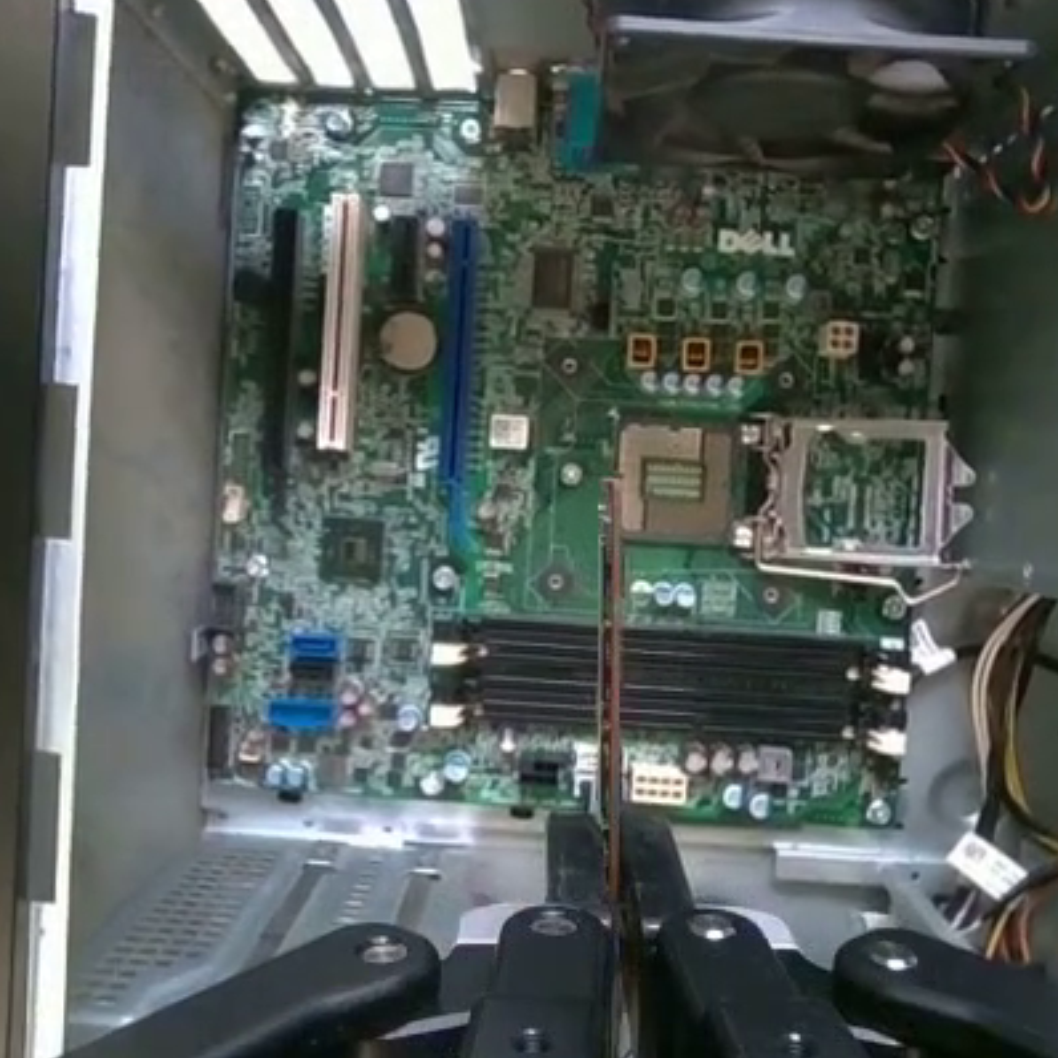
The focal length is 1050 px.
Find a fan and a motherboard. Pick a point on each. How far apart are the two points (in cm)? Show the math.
Fan: at (796, 46), depth ≈ 22.6 cm
Motherboard: at (485, 325), depth ≈ 36.3 cm
Offset across the image ≈ 8.2 cm
Depth offset = 36.3 - 22.6 = 13.7 cm
Total distance = sqrt(offset across the image^2 + depth offset^2) = sqrt(8.2^2 + 13.7^2) = 16.0 cm
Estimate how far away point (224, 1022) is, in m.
0.095
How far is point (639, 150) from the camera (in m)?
0.298
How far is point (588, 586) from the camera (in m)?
0.366
